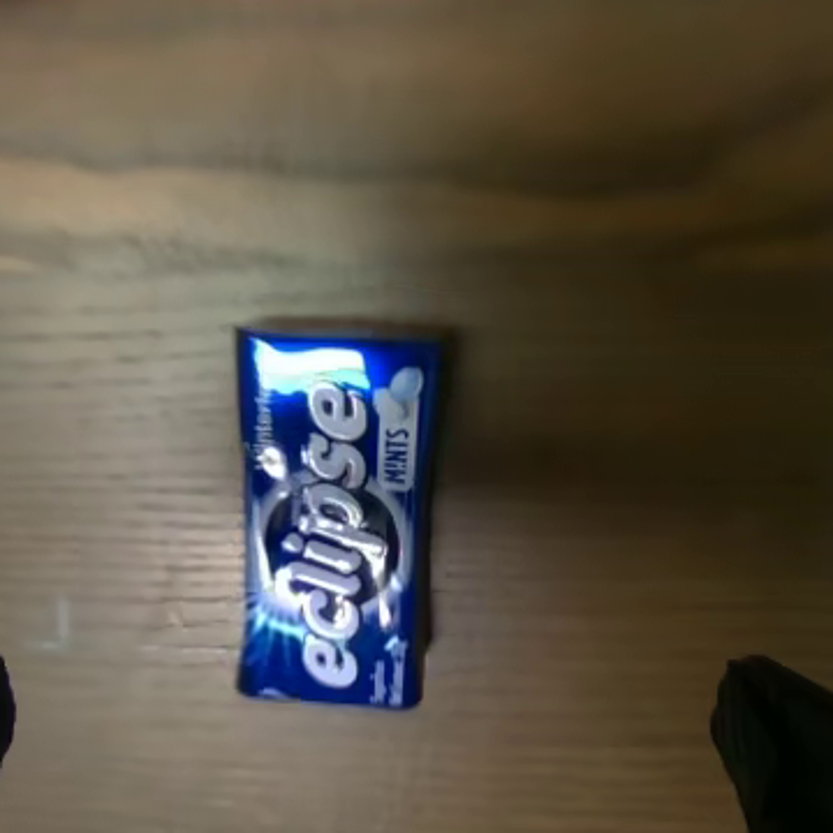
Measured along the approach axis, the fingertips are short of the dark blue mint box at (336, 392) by 0.054 m.
